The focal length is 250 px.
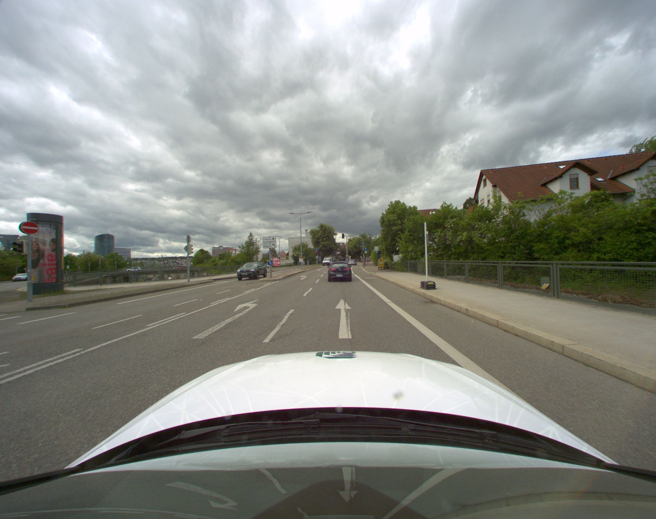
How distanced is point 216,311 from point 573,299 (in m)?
10.4

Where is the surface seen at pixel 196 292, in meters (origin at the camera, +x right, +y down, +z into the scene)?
(-7.76, 1.95, 14.03)

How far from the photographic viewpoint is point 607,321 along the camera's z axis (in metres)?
4.86

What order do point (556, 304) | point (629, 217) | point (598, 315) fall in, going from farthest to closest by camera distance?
1. point (629, 217)
2. point (556, 304)
3. point (598, 315)

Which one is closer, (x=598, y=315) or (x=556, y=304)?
(x=598, y=315)

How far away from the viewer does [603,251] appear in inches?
568

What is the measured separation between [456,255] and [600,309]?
1555cm

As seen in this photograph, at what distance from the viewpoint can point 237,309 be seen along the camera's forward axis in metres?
7.95

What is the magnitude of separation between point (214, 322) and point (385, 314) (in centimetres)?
457

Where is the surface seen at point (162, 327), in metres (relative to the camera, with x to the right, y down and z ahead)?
(-4.09, 1.65, 5.90)

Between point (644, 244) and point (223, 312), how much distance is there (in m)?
20.8

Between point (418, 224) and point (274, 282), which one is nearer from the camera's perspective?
point (274, 282)

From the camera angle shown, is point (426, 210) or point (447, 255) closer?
point (447, 255)

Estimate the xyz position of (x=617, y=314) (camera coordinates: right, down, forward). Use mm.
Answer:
(6149, 1209, 5299)

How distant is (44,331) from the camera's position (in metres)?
6.23

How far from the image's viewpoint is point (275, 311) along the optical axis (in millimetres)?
7478

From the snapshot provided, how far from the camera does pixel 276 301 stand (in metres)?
9.59

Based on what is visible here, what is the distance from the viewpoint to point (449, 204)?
73.4ft

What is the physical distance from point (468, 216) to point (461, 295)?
41.2 ft

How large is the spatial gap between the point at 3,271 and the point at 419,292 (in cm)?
9312

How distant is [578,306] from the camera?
6.24 m

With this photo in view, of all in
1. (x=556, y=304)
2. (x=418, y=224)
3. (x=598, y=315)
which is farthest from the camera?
(x=418, y=224)

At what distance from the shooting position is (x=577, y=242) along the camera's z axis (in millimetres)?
14813
